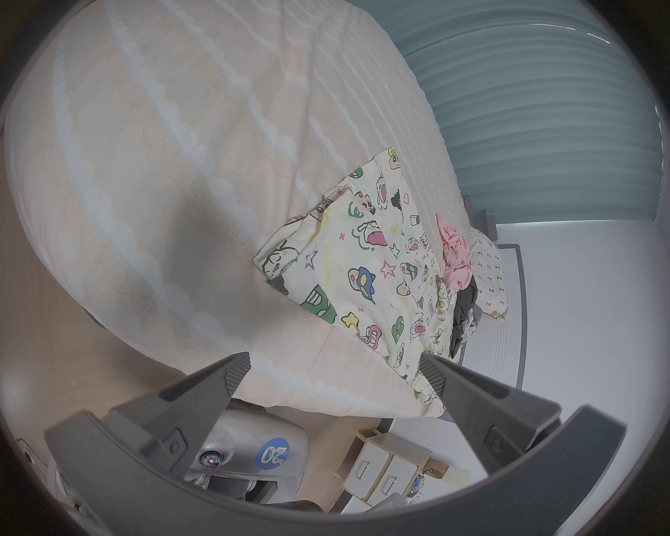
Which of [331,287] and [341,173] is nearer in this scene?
[331,287]

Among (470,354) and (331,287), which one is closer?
(331,287)

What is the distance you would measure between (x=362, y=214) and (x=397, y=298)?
144mm

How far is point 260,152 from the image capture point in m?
0.136

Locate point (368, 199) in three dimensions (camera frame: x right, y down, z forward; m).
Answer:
(0.049, -0.100, 0.250)

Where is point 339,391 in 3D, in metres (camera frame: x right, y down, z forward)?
(0.006, 0.162, 0.210)

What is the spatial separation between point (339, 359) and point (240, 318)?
0.434ft

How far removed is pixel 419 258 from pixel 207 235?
40.1 cm

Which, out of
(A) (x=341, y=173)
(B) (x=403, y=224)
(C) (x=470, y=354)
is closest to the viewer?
(A) (x=341, y=173)

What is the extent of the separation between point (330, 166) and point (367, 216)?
0.077 metres

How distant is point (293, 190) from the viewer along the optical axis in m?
0.163

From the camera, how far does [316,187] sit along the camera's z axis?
0.608 ft

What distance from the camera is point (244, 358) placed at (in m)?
0.083

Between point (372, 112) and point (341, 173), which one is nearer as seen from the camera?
point (341, 173)

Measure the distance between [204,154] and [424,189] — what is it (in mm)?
518

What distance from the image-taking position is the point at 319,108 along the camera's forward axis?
18.7 cm

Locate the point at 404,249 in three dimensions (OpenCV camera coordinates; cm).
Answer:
(13.4, -3.6, 32.9)

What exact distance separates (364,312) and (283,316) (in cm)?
10.3

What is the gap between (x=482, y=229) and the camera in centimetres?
136.7

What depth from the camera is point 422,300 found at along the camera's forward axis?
1.340 feet

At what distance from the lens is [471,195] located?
1.410 metres

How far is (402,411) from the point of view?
1.237ft

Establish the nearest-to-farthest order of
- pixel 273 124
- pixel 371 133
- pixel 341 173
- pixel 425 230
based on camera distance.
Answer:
pixel 273 124 → pixel 341 173 → pixel 371 133 → pixel 425 230
